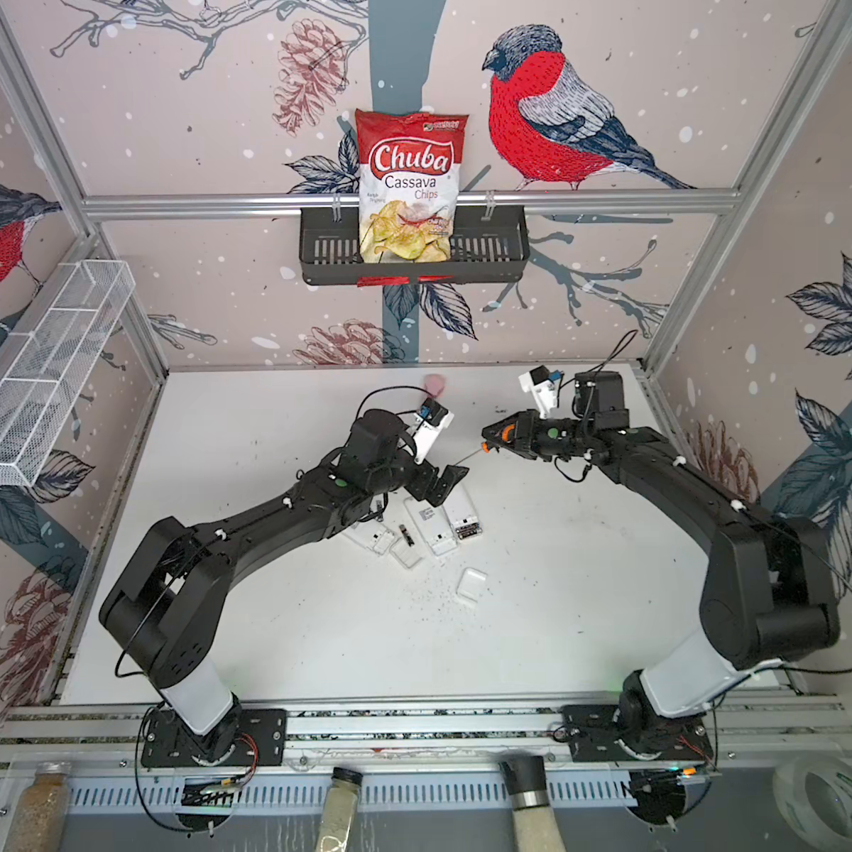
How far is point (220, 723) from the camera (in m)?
0.643
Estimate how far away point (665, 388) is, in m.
1.243
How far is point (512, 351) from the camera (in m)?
1.255
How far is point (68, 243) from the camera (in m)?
0.948
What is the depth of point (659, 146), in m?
0.907
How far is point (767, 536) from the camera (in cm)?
49.4
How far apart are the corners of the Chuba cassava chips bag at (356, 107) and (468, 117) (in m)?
0.185
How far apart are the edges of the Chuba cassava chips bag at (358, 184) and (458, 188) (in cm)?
16.9
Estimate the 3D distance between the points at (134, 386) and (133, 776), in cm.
77.1
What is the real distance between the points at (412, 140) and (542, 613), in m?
0.804
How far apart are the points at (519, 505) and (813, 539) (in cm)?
54.0
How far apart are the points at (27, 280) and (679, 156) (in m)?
1.132
